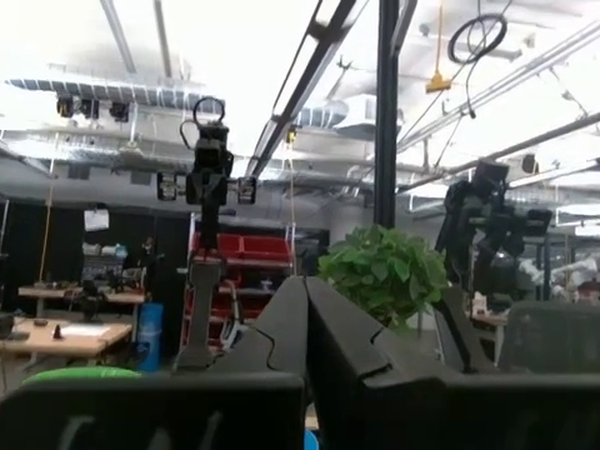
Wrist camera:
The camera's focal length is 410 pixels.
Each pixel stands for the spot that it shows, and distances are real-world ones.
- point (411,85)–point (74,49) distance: 305.3 cm
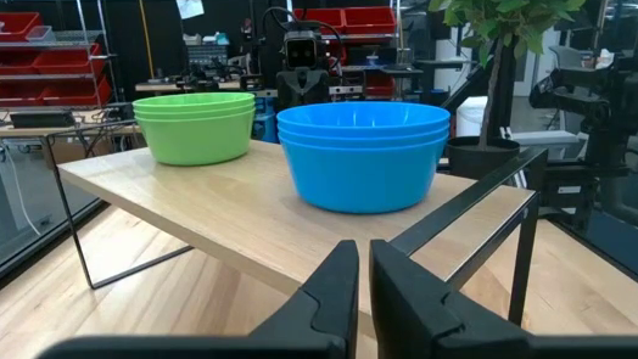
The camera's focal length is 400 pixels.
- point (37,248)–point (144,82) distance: 455.5 cm
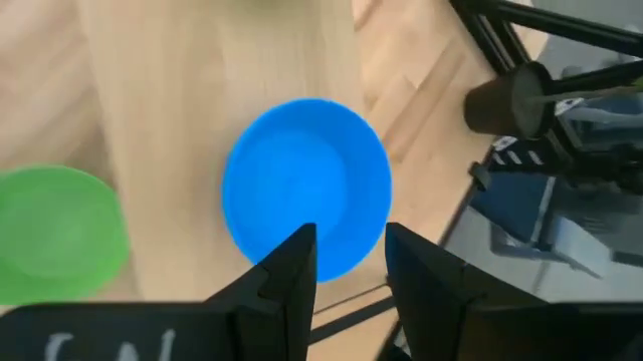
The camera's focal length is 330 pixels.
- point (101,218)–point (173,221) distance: 14.9 cm
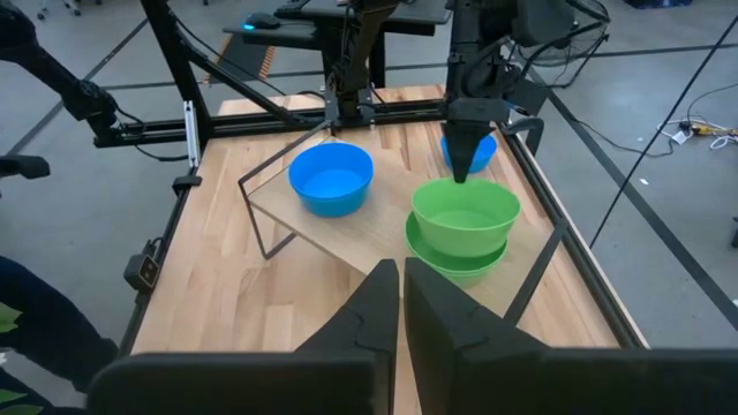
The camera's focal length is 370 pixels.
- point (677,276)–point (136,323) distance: 195.7 cm
